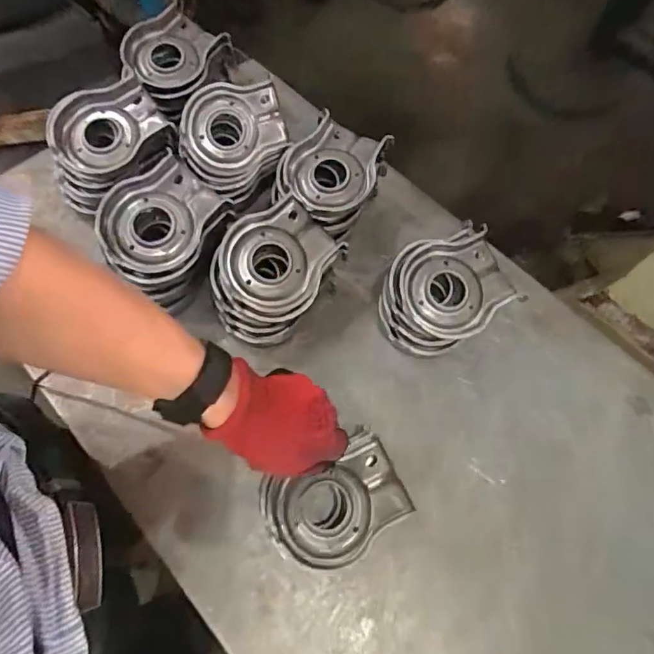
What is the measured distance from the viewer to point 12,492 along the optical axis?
1.075 feet

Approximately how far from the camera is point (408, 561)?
51.4 centimetres

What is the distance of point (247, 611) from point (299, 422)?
0.188 m

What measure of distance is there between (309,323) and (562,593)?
1.145 ft

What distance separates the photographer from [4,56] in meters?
1.378

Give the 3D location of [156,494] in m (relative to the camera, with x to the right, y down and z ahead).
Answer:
(-0.165, 0.158, 0.507)

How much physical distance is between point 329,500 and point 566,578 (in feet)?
0.755

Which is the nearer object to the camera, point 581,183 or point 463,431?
point 463,431

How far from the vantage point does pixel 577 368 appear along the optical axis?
0.590m

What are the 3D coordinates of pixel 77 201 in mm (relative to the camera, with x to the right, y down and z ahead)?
(-300, -152, 585)

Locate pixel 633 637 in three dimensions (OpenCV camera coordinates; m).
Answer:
(0.266, 0.266, 0.490)

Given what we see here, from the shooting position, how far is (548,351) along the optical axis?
589mm

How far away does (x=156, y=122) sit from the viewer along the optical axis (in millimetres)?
574

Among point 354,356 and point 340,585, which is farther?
point 354,356

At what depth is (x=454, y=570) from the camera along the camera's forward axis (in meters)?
0.516

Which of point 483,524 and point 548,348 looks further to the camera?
point 548,348

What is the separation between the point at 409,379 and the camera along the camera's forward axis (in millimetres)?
570

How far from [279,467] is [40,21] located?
80.13 inches

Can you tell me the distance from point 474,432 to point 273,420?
0.819 feet

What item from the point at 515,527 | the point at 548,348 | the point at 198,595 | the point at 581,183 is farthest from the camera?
the point at 581,183

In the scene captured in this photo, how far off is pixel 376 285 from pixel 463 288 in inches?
3.96

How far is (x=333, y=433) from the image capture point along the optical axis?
0.447m

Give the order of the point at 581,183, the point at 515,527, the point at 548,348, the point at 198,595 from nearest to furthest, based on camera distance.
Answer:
the point at 198,595 → the point at 515,527 → the point at 548,348 → the point at 581,183
